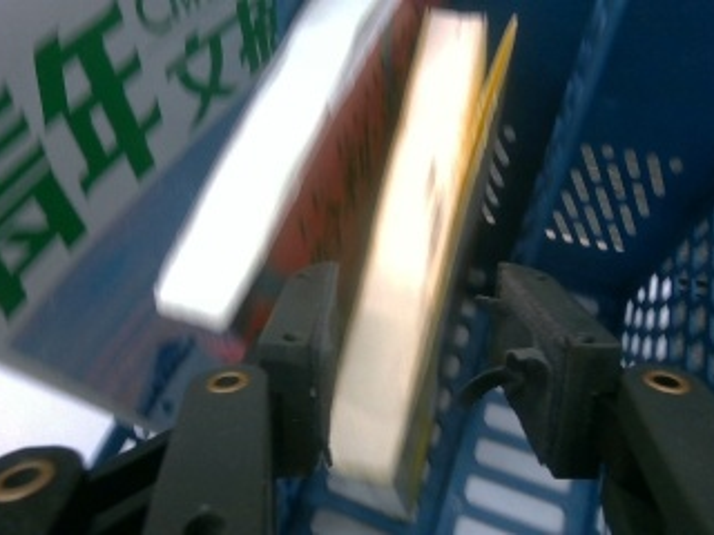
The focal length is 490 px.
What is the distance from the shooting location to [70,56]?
140 millimetres

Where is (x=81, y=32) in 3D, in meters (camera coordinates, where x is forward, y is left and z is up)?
(0.140, 0.079, 0.067)

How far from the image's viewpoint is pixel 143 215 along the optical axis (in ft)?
0.608

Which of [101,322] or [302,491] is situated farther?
[302,491]

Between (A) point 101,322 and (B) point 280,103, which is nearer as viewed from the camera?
(B) point 280,103

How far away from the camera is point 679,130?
8.49 inches

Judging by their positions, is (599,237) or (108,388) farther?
(599,237)

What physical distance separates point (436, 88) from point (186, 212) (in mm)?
118

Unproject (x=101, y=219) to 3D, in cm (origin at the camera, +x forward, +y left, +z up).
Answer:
(17.0, 8.8, 1.7)

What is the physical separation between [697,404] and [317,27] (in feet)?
0.386

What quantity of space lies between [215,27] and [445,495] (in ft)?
0.888

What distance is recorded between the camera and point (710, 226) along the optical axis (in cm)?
22.1

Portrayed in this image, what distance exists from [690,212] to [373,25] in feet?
0.690

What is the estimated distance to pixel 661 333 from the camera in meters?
0.246

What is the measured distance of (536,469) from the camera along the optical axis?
290 millimetres

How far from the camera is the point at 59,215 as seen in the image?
0.508ft

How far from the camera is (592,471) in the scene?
7.7cm

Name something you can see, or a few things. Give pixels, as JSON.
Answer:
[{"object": "yellow book", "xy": [425, 224]}]
